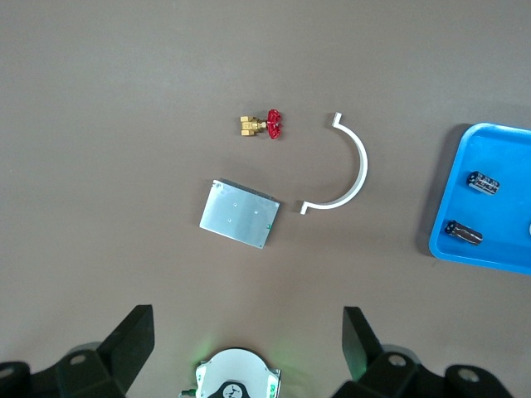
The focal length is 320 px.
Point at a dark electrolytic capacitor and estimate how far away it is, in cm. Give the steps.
Location: (478, 182)
Edge pixels: (468, 176), (497, 190)
Span in the image = √((497 − 468)² + (190 − 176)²) = 32 px
Real span ≈ 5.6 cm
Distance from the camera = focal length × real span / span in the image = 320 × 5.6 / 32 = 56.0 cm
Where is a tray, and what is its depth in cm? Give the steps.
Location: (494, 149)
Edge pixels: (478, 265), (502, 126)
Span in the image = √((502 − 478)² + (265 − 126)²) = 141 px
Real span ≈ 26.4 cm
Distance from the camera = focal length × real span / span in the image = 320 × 26.4 / 141 = 59.9 cm
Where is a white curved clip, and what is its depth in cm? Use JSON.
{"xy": [363, 163], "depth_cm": 58.9}
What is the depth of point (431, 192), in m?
0.62
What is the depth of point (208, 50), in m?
0.57
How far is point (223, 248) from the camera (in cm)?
66.7
